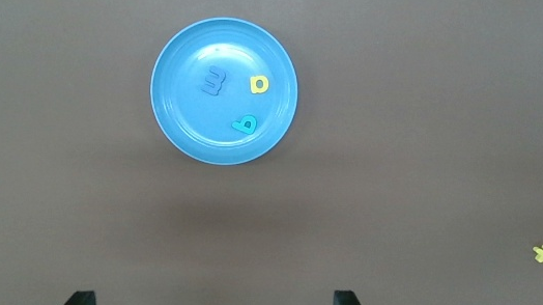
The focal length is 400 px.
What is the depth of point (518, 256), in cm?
61.3
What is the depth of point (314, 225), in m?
0.603
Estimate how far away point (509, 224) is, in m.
0.602
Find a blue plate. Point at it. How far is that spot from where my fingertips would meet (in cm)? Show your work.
Where the fingertips would meet: pixel (216, 299), depth ≈ 16.4 cm
Blue plate: pixel (223, 81), depth ≈ 55.5 cm
Ahead = object depth − fingertip depth = 55.5 − 16.4 = 39.1 cm
Right of the fingertips ≈ -1.5 cm
Down from the fingertips ≈ -15.4 cm
Distance = √(ahead² + right² + down²) = √(39.1² + (-1.5)² + (-15.4)²) = 42.1 cm
